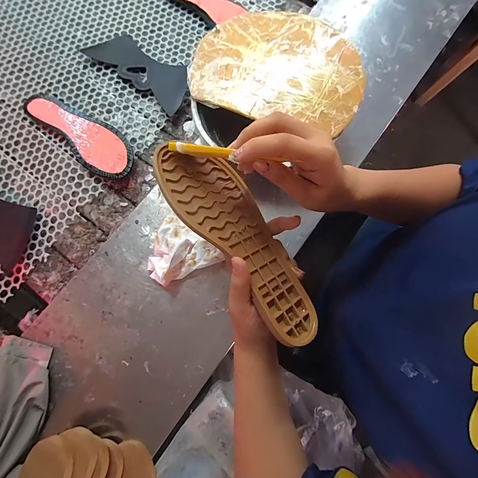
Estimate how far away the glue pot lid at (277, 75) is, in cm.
38.0
